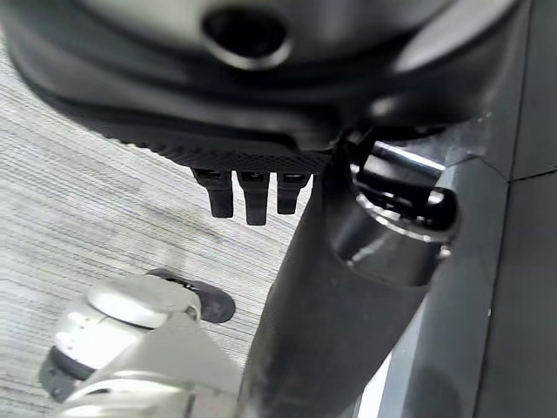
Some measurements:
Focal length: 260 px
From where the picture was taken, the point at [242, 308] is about 58.4 cm away.
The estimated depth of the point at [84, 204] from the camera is 48.4 cm.
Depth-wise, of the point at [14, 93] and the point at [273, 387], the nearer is the point at [273, 387].
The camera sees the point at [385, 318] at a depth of 6.9 cm.
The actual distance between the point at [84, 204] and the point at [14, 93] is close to 22.4 cm.
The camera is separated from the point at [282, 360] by 8.4 cm.
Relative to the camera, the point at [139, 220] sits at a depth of 51.4 cm.
